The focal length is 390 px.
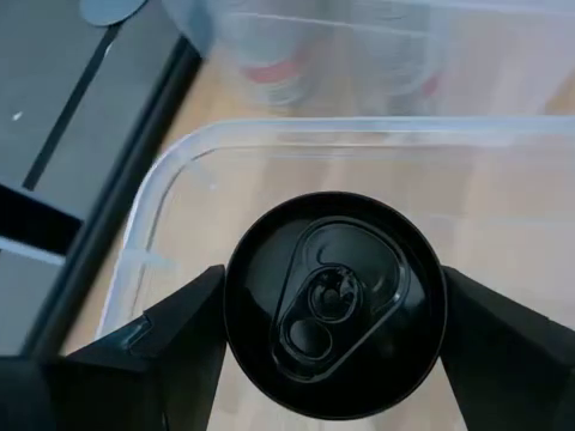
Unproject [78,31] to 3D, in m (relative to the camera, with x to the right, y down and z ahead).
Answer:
(-0.977, -0.858, 1.783)

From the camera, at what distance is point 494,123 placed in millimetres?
267

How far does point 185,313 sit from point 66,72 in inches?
78.74

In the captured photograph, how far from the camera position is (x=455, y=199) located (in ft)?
0.847

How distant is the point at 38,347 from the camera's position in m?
0.280

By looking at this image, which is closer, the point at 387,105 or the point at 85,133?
the point at 387,105

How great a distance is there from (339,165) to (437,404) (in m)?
0.166

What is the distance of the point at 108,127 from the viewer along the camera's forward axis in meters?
1.498

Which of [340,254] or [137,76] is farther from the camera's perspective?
[137,76]

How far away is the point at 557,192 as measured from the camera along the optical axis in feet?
0.800

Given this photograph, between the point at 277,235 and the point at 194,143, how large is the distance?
0.721 ft

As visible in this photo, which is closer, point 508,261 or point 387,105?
point 508,261

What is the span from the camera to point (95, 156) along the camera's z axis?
1.463 m

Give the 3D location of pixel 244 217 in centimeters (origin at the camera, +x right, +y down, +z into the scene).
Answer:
(-3.2, 0.1, 29.2)

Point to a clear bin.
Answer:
[152,205]

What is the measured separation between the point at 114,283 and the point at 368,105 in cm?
23.6

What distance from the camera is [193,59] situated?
1.131ft

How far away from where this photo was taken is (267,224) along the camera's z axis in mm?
103
